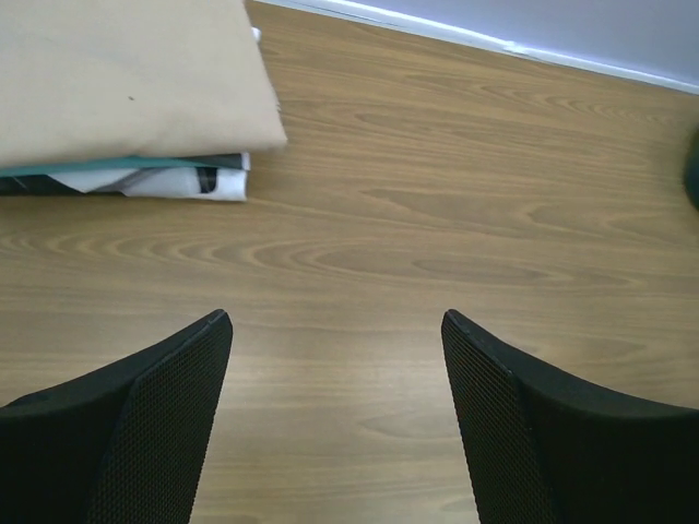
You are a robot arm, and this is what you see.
Prompt: i need the depth for the tan shirt @ <121, 76>
In inches, please. Spell it out.
Response: twelve inches

Prompt: Which is nearest the camera out of point <344, 423> and the white strip @ <459, 37>?
Response: point <344, 423>

Prompt: I'm trying to tell which is farther from the camera, point <381, 450> or point <585, 204>.
Response: point <585, 204>

Prompt: So how far away from us is point <484, 345> in this picture? In inches, please. Spell it out.
Response: four inches

Prompt: Distance of point <397, 285> from the lens? In inches, please. Spell it out.
Response: sixteen inches

Prompt: Camera-to-point <201, 213> range? In inches, please. Spell it out.
Response: fifteen inches

Prompt: Where along the depth axis is point <348, 227>, counting from the camera? In inches, please. Spell it out.
Response: sixteen inches

